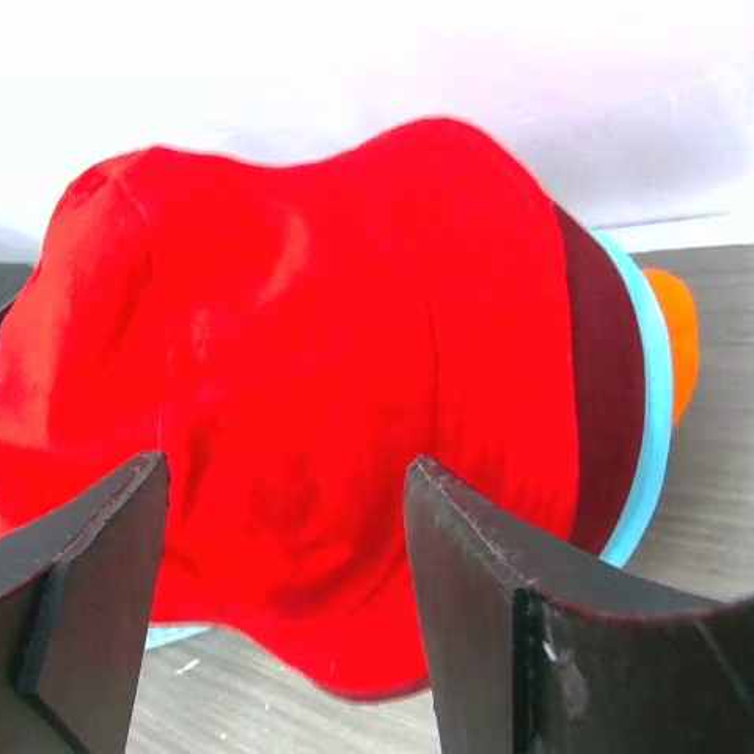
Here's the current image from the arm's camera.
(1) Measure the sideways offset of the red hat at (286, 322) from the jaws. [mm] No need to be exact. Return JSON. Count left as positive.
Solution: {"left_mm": -1}
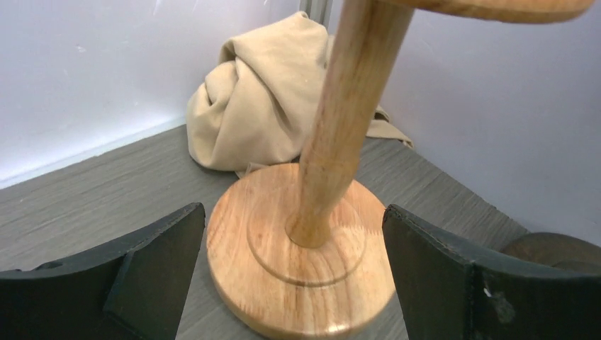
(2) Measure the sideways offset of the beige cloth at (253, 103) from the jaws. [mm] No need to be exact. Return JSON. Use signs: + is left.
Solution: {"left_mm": 36}
